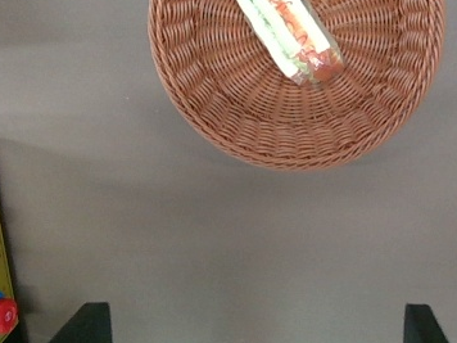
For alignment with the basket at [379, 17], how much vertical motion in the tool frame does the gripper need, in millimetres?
132 mm up
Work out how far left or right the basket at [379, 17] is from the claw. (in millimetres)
100 mm to the right
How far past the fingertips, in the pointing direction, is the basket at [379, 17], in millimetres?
392 mm
